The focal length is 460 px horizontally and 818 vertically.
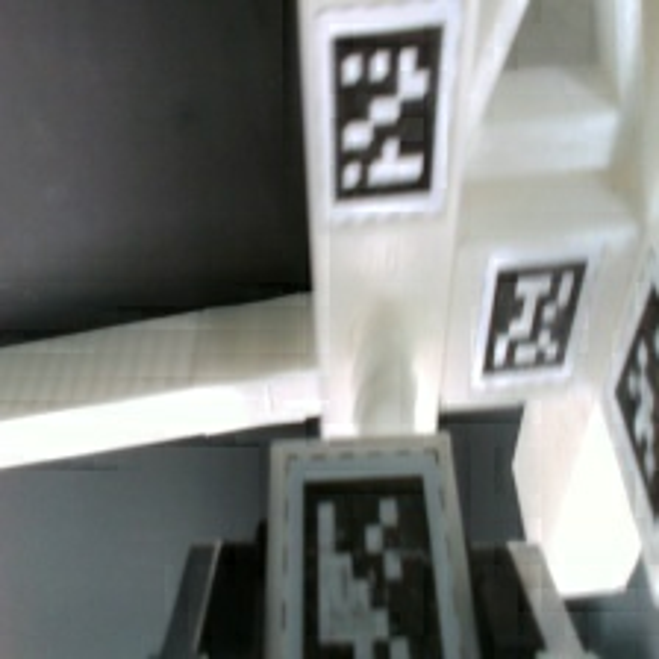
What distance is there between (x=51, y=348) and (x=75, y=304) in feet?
0.07

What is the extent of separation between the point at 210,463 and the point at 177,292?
0.08 m

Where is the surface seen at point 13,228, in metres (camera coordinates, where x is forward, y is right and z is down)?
(0.223, -0.154, -0.026)

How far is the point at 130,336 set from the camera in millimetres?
244

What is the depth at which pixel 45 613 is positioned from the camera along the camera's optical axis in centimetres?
37.1

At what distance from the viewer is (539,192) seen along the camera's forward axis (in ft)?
0.35

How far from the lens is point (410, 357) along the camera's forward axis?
0.12m

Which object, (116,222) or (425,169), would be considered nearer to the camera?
(425,169)

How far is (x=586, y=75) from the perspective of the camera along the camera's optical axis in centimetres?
10.7

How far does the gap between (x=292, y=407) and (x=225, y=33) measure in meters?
0.10

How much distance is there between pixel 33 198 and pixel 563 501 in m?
0.23

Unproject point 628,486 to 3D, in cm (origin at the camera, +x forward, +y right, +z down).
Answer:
(11.1, 7.0, 2.2)

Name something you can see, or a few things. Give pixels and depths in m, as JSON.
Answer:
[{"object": "crossing white panel", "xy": [148, 378], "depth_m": 0.231}]

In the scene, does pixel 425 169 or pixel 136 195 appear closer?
pixel 425 169

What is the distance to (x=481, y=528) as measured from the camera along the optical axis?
0.34 metres

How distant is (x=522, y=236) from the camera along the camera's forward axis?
10.3 centimetres

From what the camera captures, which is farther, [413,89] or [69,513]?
[69,513]

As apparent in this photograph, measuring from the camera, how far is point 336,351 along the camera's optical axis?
116mm
